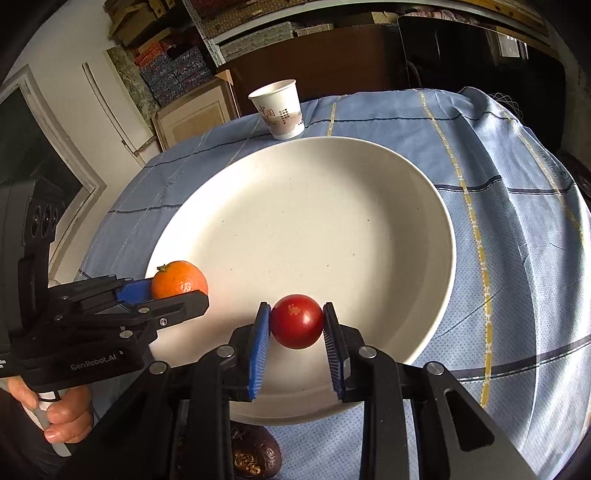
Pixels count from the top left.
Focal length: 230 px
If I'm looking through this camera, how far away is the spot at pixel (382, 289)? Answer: 0.142 m
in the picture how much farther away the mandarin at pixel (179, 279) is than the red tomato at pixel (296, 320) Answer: 0.039 m
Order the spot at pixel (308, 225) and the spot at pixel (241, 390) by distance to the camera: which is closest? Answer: the spot at pixel (241, 390)
